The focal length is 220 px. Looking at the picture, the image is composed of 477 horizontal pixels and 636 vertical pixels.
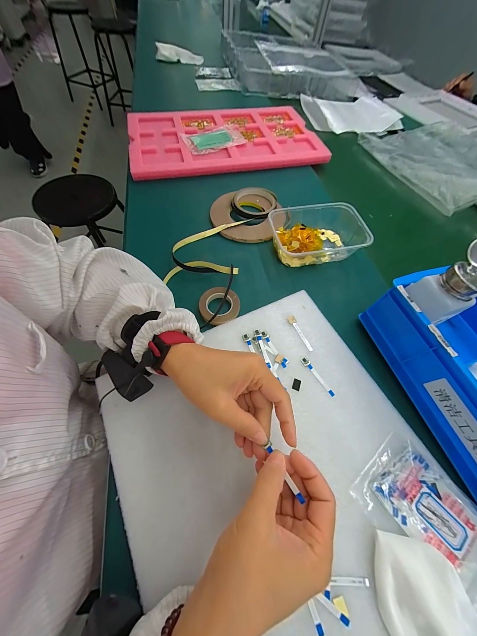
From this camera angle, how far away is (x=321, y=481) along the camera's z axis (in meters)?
0.194

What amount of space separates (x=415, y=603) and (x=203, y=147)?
0.801m

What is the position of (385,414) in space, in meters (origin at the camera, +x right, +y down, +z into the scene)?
(0.187, 0.122, 0.285)

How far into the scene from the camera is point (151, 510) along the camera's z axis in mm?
230

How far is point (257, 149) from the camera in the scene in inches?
22.95

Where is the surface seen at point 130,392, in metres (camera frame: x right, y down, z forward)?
(-0.119, 0.082, 0.249)

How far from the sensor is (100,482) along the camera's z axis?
28.7cm

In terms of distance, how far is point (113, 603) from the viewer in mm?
176

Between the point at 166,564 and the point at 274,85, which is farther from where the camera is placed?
the point at 274,85

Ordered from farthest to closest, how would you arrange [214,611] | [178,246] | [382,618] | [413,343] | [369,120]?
[369,120] > [178,246] > [413,343] > [382,618] > [214,611]

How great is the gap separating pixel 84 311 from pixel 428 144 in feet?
3.323

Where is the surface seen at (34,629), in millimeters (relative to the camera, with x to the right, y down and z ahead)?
(-161, 245, 177)

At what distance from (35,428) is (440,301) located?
0.439 metres

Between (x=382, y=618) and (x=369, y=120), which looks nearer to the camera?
(x=382, y=618)

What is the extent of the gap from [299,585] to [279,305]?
0.940 ft

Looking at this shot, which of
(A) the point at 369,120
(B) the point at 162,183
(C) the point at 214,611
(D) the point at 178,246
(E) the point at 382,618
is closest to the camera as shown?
(C) the point at 214,611

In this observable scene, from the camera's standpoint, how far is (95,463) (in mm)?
290

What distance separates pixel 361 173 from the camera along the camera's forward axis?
0.690 m

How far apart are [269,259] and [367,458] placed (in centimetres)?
32.6

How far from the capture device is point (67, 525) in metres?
0.237

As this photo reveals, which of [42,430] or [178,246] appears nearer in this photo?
[42,430]

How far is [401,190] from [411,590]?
758 mm

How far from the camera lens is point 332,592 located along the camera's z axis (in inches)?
8.14
